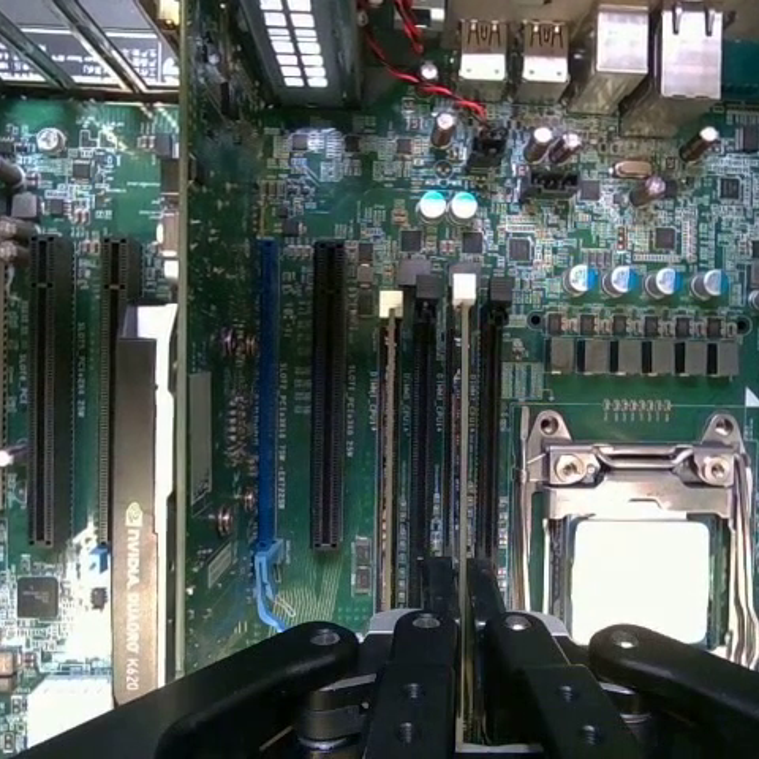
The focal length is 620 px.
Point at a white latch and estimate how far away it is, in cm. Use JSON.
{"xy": [464, 288], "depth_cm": 17.2}
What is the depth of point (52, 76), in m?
0.17
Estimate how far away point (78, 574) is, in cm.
18.7
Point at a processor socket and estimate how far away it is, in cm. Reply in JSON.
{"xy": [641, 530], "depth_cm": 18.8}
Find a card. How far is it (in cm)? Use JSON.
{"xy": [139, 522], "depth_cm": 11.9}
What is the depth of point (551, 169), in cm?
18.4
